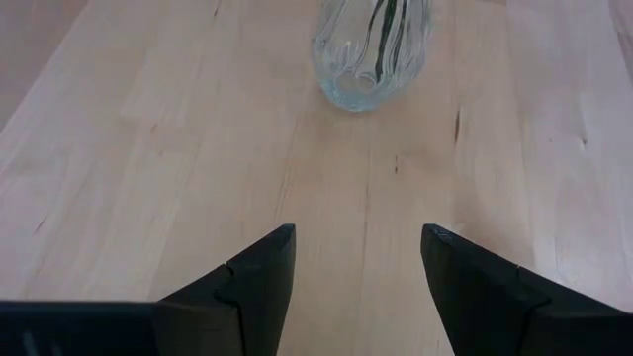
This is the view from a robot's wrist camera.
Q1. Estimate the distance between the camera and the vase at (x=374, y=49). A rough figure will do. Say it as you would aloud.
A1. one hundred sixty millimetres

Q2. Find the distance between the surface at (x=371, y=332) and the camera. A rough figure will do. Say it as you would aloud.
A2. one hundred forty-eight millimetres

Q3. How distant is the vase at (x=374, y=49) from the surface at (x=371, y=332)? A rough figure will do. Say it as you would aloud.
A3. one hundred thirty-seven millimetres

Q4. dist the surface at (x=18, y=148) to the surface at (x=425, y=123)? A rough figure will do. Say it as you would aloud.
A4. two hundred twenty millimetres

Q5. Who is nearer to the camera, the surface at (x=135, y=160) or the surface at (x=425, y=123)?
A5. the surface at (x=135, y=160)

